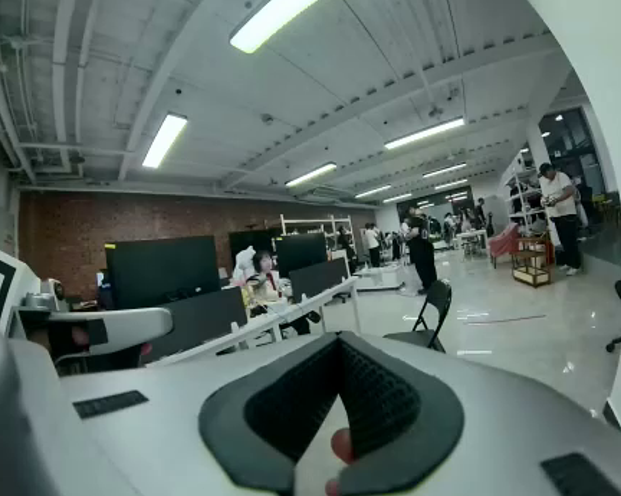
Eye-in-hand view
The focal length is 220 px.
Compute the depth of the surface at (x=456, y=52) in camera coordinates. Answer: 140 centimeters
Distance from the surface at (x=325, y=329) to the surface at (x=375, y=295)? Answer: 178 centimeters
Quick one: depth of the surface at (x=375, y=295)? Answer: 412 centimeters
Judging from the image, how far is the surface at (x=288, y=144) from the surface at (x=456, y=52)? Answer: 254 centimeters
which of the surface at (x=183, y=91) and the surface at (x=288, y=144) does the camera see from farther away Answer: the surface at (x=288, y=144)
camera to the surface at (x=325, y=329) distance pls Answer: 271 centimeters
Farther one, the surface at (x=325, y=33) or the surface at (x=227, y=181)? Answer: the surface at (x=227, y=181)
